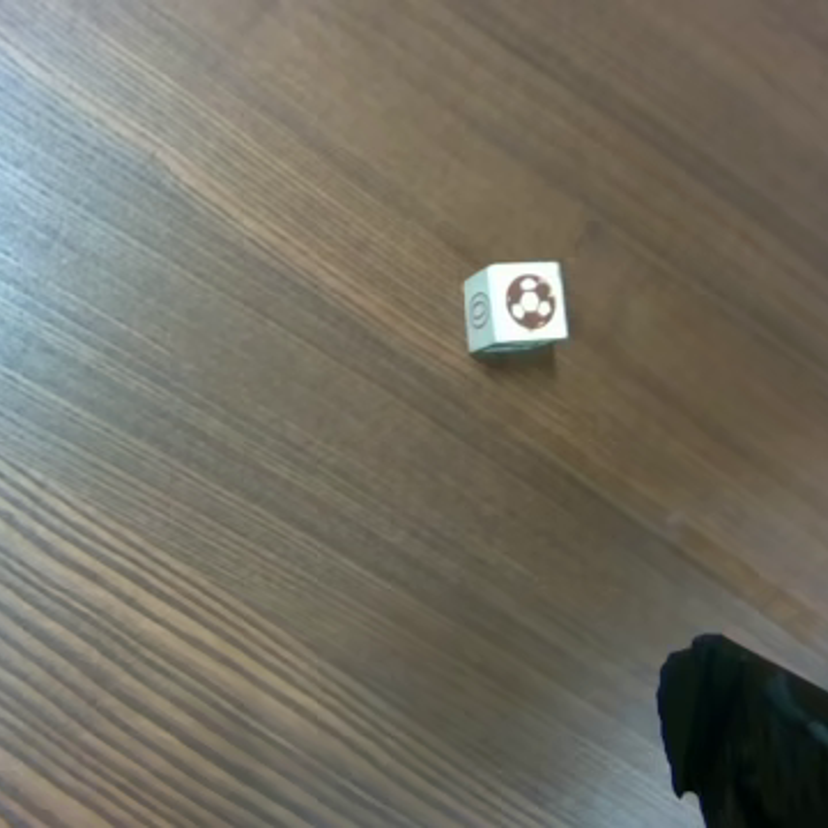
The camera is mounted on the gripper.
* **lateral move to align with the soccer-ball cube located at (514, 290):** Right 7.5 centimeters.
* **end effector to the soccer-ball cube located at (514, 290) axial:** 20.6 centimeters.
